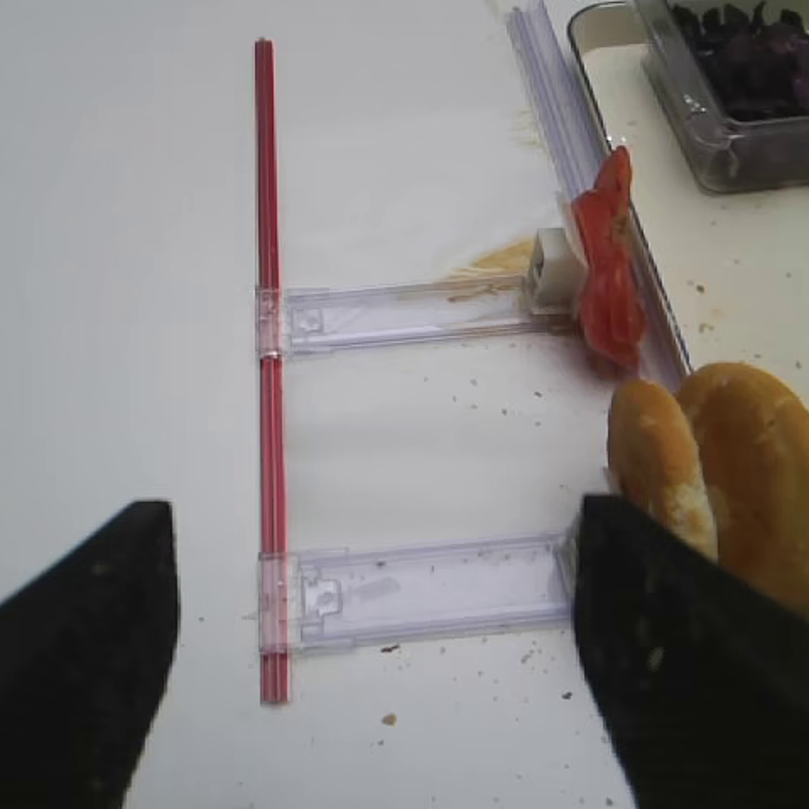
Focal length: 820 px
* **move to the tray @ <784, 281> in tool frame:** Right by 20 cm; down by 4 cm; forward by 29 cm.
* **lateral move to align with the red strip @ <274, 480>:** Left by 4 cm.
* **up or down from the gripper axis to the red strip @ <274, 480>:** Down.
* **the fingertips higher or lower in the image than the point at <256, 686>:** Higher.
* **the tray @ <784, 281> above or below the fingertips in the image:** Above.
